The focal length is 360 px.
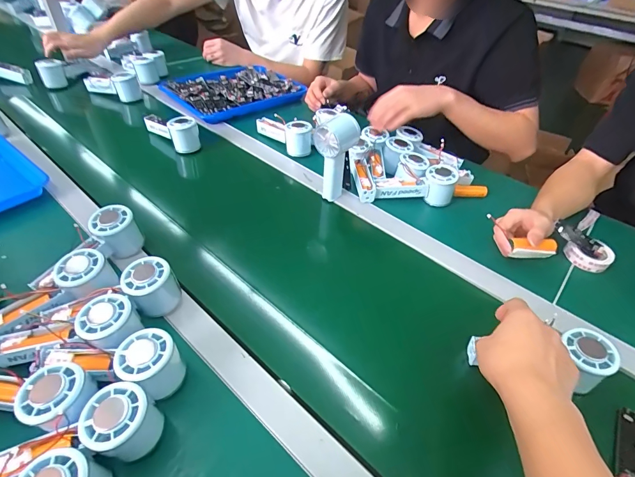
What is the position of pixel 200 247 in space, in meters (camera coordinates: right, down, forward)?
(-0.505, 0.040, 1.543)

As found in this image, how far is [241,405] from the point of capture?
0.39 m

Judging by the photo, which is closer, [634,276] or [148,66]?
[634,276]

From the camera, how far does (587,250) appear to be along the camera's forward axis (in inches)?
22.91

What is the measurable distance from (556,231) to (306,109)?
69.4 centimetres

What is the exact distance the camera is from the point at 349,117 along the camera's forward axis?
56.3cm

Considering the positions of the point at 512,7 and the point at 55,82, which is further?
the point at 55,82

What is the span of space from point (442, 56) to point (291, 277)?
952 mm

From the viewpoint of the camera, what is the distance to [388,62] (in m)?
1.03

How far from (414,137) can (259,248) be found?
92.4 cm

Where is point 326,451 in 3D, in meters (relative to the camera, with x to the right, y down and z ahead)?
(0.009, 0.216, 0.361)

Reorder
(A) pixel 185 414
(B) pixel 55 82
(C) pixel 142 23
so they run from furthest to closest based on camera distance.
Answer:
(C) pixel 142 23, (B) pixel 55 82, (A) pixel 185 414

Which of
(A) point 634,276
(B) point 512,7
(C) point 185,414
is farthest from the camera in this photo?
(B) point 512,7

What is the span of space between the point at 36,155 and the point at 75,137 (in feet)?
1.49

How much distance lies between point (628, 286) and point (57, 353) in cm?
81.1

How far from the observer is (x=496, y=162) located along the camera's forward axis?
4.920ft

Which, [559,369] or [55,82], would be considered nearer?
[559,369]

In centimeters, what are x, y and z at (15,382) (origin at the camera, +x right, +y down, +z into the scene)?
(-31.0, 14.8, 36.6)

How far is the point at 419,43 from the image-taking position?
2.842 ft

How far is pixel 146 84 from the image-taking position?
100.9 cm

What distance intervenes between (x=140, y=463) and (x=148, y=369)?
0.09m

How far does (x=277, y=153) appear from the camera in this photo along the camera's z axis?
2.644 feet

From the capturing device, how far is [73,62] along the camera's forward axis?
104.0 cm
